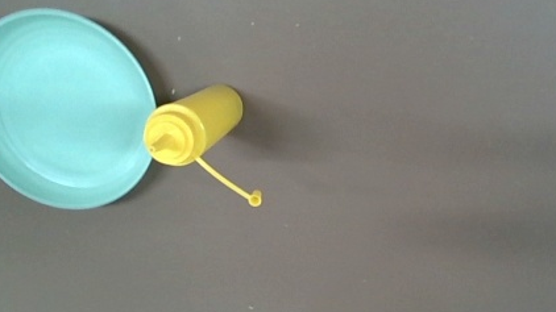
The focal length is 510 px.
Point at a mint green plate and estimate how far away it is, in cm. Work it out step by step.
Location: (55, 96)
Opposite edges: (47, 205), (66, 12)
Span in the image = √((66 - 47)² + (205 - 12)²) = 194 px
Physical span ≈ 19.8 cm
Distance from the camera = focal length × physical span / span in the image = 510 × 19.8 / 194 = 52.1 cm
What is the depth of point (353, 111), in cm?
50.8
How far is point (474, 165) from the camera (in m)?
0.518
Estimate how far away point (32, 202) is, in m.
0.559
